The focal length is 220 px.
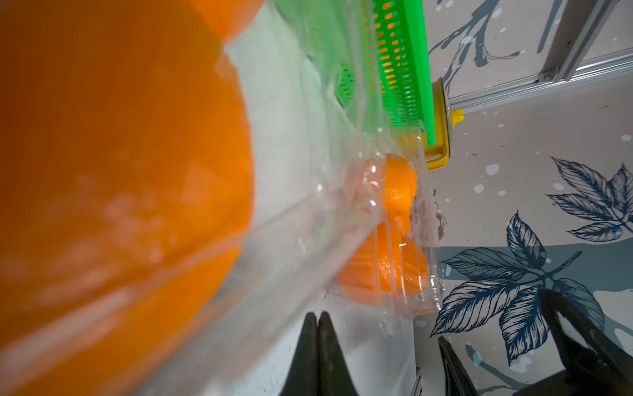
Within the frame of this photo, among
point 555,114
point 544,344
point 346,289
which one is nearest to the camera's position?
point 346,289

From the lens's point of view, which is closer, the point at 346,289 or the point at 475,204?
the point at 346,289

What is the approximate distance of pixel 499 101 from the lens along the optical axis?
673 millimetres

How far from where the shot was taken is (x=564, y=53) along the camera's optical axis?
56.0 centimetres

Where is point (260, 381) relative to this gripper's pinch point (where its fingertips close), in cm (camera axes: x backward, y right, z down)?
(-3.2, -3.2, 5.0)

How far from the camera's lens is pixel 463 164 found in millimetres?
673

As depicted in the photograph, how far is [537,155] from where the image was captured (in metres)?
0.58

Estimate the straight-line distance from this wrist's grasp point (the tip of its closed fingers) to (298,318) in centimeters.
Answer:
7.8

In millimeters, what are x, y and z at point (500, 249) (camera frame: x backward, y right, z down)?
(-568, 474, 134)

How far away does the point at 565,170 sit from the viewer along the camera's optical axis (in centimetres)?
54.2

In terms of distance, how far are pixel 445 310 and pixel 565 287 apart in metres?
0.25

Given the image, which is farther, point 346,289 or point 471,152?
point 471,152

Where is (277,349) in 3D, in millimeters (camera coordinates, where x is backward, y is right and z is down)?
(-142, -24, 93)

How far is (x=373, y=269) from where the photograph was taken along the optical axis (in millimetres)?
170

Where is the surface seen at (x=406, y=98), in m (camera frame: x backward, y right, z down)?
(-0.224, 0.092, -0.089)

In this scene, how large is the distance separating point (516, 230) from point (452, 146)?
280mm

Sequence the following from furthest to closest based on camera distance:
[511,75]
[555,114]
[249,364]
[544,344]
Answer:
[511,75] > [555,114] > [544,344] > [249,364]

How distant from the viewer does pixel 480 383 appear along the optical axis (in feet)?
1.74

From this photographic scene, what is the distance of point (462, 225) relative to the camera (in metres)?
0.63

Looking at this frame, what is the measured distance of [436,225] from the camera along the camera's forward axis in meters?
0.67

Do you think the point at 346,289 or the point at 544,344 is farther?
the point at 544,344

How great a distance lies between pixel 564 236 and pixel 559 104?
1.106 feet

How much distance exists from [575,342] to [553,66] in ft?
2.45

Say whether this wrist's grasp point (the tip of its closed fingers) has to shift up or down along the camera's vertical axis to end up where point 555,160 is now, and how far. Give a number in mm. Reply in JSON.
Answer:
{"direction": "up", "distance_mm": 128}

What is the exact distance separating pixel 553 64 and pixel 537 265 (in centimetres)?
49.9

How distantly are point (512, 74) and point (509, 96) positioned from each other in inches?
2.23

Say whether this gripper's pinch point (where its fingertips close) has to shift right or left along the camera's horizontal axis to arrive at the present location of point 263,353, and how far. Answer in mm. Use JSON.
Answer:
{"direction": "left", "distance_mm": 31}
